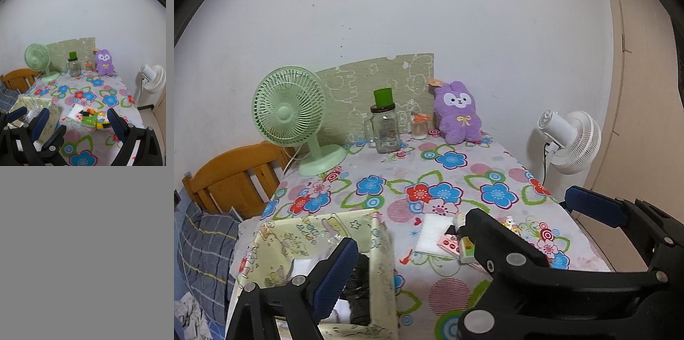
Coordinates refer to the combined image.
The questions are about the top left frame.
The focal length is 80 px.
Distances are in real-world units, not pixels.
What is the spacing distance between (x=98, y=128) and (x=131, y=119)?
0.148 m

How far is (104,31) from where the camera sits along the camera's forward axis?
52.3 centimetres

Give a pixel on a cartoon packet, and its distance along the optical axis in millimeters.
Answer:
(102, 118), 252 millimeters

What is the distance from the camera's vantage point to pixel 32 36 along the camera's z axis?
0.544 metres

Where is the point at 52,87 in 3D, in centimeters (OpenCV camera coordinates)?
(-20.9, 3.0, 50.6)

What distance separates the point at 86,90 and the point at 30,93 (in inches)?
15.93

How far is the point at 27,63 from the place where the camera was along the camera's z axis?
46.2 centimetres

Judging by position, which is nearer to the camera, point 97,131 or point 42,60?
point 97,131

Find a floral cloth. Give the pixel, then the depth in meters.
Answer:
[91, 92], 0.424 meters

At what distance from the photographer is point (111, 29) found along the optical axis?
504 millimetres

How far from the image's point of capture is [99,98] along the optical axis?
371mm

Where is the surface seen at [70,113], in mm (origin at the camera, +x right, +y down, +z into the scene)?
(-49, 120, 289)

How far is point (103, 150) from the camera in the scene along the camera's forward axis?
17.0 cm

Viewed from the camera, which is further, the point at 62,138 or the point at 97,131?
the point at 97,131

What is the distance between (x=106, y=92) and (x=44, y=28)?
71.9 cm

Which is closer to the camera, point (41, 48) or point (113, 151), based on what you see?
point (113, 151)

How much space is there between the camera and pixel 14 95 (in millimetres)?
733

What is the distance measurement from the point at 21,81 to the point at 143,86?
1.350 metres

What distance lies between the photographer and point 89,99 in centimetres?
37.5

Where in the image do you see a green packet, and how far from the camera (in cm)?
(89,120), 23.4 cm
